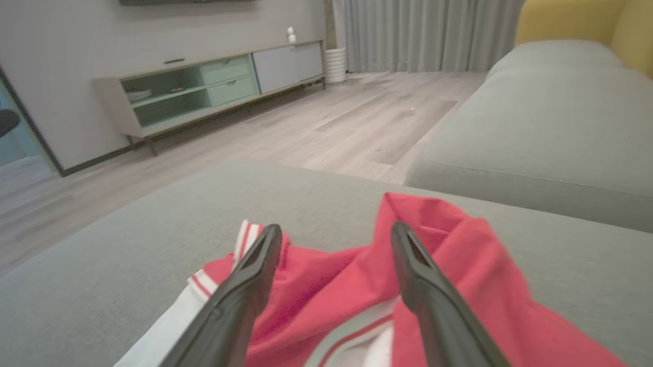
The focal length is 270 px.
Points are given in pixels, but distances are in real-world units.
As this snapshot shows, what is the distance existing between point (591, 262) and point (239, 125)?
2.281 m

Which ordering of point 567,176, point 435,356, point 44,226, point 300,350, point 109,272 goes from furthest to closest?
point 44,226, point 567,176, point 109,272, point 300,350, point 435,356

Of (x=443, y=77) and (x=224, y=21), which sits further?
(x=443, y=77)

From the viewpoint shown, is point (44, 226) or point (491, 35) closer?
point (44, 226)

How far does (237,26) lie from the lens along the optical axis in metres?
2.555

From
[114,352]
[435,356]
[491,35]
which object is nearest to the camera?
[435,356]

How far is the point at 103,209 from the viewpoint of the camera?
1.284 meters

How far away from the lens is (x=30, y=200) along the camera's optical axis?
1508mm

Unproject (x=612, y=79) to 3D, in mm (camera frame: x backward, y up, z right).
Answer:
(-830, 329, 895)

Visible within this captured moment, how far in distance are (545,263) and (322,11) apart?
3784mm

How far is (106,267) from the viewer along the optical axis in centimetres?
31.7

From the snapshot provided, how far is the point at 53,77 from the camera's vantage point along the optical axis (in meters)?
1.608

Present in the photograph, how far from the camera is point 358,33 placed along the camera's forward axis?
3762 millimetres

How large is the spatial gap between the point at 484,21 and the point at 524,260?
3.576 metres

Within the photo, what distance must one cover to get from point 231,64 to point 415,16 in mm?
2319

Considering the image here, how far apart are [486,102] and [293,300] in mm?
798

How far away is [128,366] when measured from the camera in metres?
0.199

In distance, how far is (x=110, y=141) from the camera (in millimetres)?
1897

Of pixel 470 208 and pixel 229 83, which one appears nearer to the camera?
pixel 470 208

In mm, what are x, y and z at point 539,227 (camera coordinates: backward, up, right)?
(-280, -47, 227)

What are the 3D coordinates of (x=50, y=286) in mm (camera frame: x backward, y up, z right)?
(-308, -121, -329)

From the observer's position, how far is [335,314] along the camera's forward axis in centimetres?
17.0

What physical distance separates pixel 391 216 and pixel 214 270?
0.180 metres
